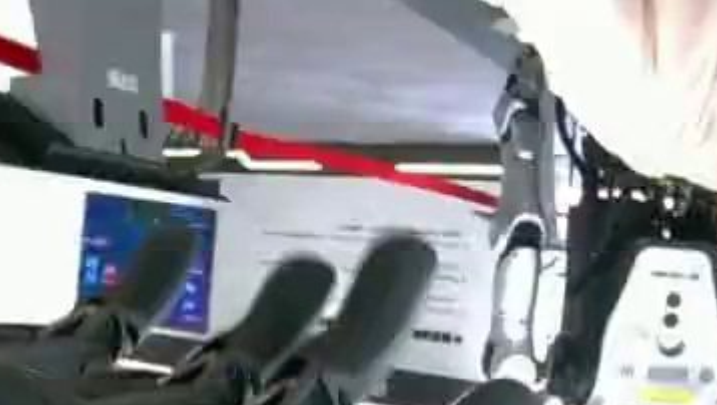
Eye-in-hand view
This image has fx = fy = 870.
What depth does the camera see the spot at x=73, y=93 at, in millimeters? The spot at x=73, y=93 sits about 1345 mm away.
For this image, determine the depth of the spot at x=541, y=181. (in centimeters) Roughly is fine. Roughly 193 cm.
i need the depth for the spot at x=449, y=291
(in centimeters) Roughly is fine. I'd estimate 776 cm.
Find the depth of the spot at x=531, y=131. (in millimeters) It's 1944 mm away.
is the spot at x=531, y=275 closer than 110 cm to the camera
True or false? false
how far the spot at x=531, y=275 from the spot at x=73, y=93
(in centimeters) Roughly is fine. Just about 104 cm.
